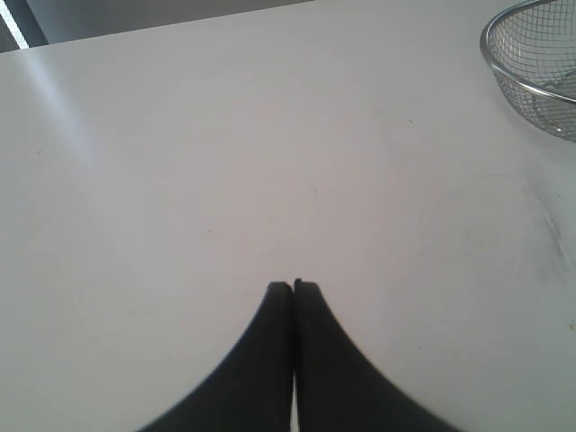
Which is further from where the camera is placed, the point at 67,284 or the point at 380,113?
the point at 380,113

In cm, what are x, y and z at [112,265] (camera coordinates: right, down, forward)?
(-12.2, 4.8, 31.0)

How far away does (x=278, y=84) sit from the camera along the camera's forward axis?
0.487 metres

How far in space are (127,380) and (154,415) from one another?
28 millimetres

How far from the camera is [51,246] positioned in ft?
1.095

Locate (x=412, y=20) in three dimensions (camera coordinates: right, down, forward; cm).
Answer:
(16.0, -22.3, 56.6)

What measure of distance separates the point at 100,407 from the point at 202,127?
0.273 meters

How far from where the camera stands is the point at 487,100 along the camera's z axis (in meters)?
0.406

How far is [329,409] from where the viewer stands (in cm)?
6.4

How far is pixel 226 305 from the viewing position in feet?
0.888

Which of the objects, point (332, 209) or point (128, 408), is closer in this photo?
point (128, 408)

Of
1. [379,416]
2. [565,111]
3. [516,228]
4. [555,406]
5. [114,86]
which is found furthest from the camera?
[114,86]

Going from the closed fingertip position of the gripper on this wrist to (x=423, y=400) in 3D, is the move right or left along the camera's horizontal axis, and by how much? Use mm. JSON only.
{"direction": "right", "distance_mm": 64}

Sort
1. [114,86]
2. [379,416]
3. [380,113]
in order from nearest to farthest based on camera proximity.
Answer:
[379,416] < [380,113] < [114,86]

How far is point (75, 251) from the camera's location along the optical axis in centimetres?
32.6

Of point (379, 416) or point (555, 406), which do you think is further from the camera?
point (555, 406)

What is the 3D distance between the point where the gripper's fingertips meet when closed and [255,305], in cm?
15.3

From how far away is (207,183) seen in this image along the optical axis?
0.368 m

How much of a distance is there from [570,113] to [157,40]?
0.521m

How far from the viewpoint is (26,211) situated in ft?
1.212

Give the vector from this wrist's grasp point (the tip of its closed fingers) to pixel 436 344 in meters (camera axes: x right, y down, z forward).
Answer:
(0.077, 0.046, 0.115)

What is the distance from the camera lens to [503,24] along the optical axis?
397 millimetres

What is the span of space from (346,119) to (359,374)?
35.9cm

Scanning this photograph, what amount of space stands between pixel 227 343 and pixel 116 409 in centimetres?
6.4

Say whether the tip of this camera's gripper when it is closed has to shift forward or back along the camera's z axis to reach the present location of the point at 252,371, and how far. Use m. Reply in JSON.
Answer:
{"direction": "back", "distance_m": 0.044}

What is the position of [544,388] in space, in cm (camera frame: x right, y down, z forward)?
(12.2, 9.1, 21.1)

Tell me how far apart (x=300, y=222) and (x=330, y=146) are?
97mm
